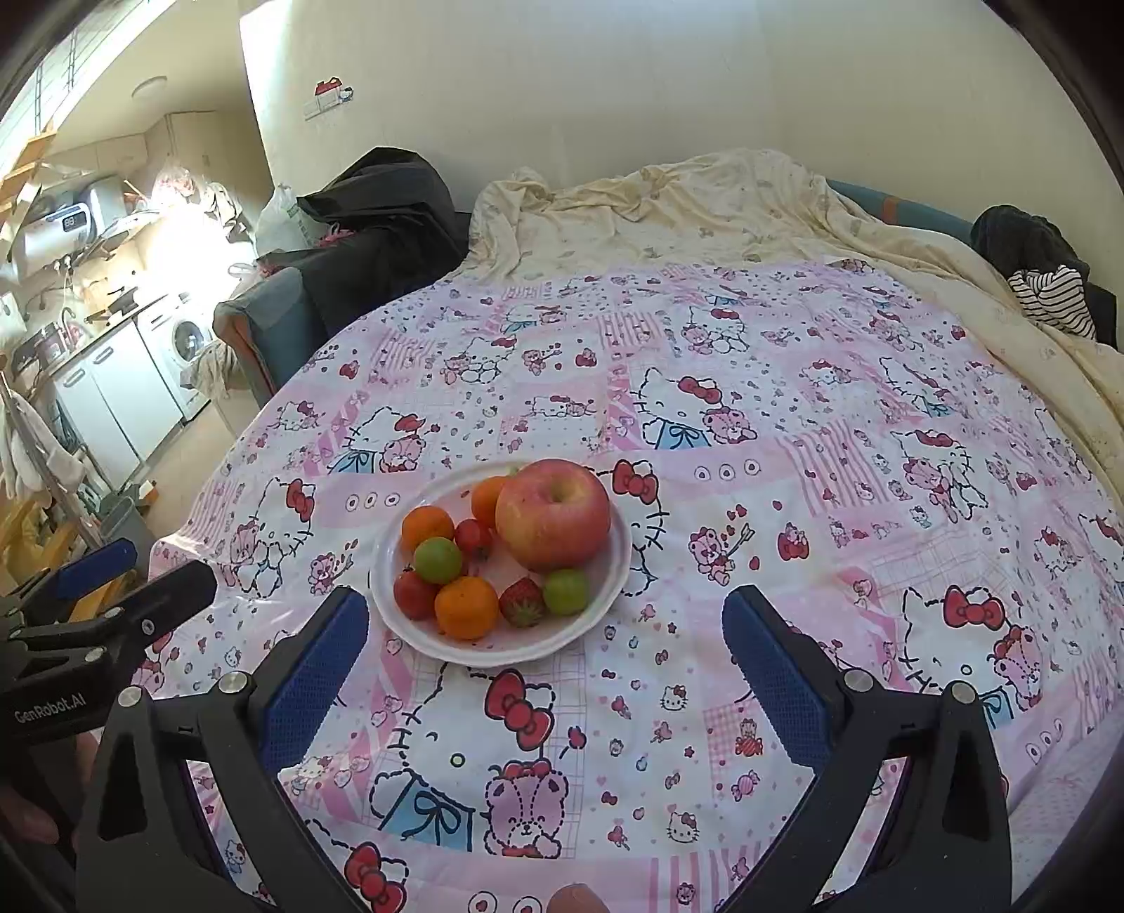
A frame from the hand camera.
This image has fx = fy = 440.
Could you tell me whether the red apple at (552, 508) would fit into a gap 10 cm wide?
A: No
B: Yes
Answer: B: Yes
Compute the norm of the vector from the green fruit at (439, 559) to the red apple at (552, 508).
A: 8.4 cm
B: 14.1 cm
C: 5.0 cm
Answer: A: 8.4 cm
